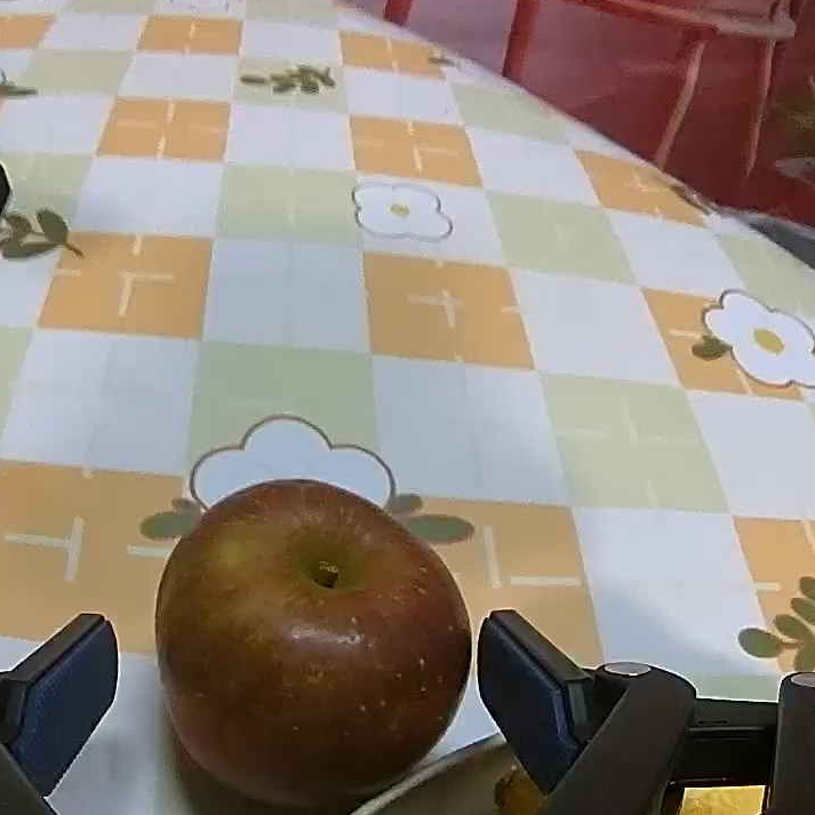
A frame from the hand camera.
- What's the actual width across the dark red apple? (in m)
= 0.059
